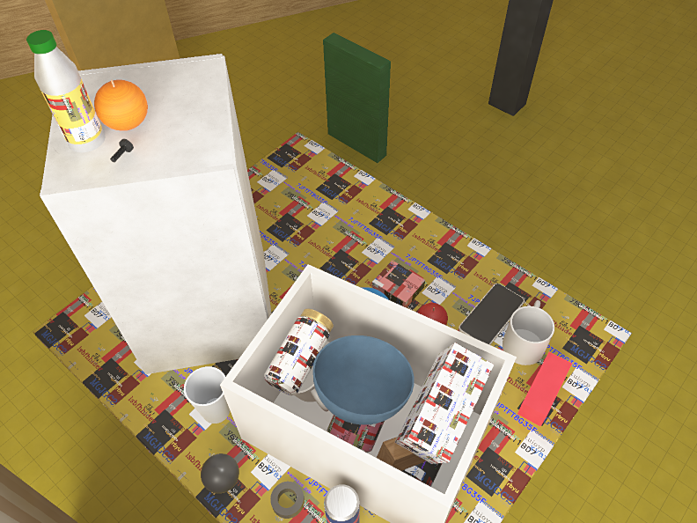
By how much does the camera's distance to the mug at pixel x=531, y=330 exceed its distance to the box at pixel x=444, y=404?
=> about 34.8 cm
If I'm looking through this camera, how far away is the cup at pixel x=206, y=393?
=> about 116.8 cm
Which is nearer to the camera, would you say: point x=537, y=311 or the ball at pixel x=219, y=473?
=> the ball at pixel x=219, y=473
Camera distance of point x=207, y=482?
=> about 104.9 cm
